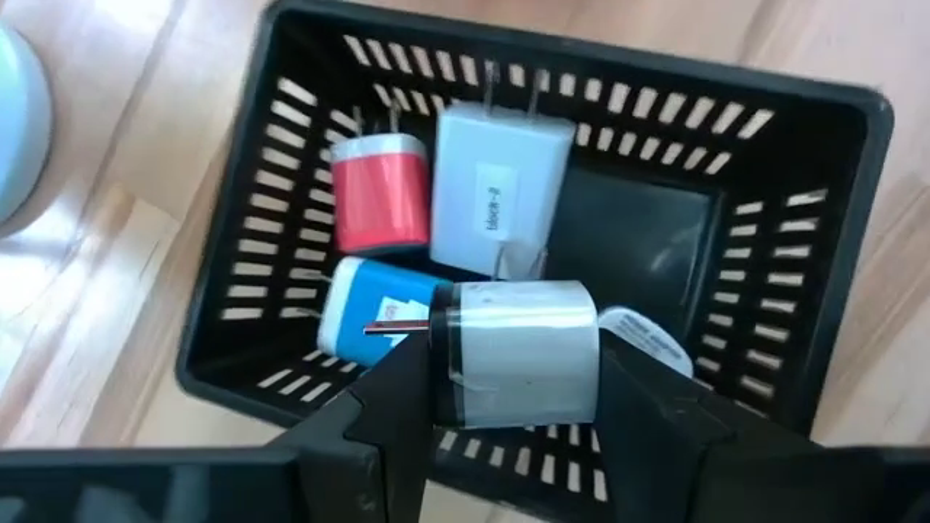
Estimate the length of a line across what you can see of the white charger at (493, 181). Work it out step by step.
Physical size ~ 4.7 cm
Opposite edges: (473, 270), (510, 109)
Size in pixels = sqrt((510 - 473)**2 + (270 - 109)**2) = 165 px
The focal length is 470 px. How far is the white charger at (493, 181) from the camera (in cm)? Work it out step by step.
Depth = focal length * physical size / size in pixels = 470 * 4.7 / 165 = 13.4 cm
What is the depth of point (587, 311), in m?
0.093
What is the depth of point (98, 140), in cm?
19.8
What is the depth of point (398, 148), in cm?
14.1
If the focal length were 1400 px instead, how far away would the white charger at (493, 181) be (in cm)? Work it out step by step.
Depth = focal length * physical size / size in pixels = 1400 * 4.7 / 165 = 39.9 cm
